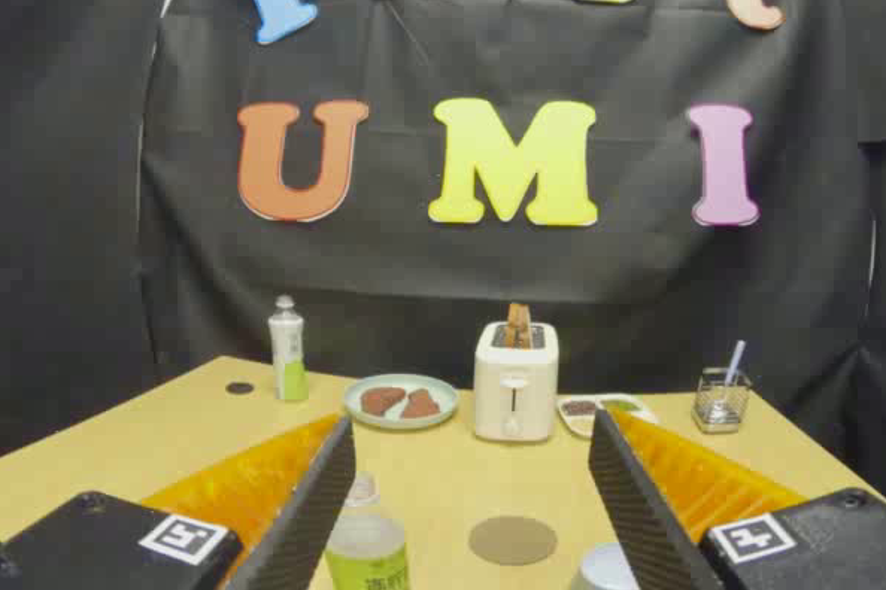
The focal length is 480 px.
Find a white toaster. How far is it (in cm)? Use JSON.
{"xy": [515, 382], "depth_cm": 67.3}
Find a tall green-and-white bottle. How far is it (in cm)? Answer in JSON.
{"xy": [287, 349], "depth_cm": 77.6}
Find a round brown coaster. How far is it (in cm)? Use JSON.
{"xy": [512, 540], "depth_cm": 41.1}
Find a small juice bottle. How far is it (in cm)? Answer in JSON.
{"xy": [369, 565], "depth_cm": 24.3}
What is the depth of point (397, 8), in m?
1.024
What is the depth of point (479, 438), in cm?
69.3
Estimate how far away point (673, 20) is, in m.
0.967
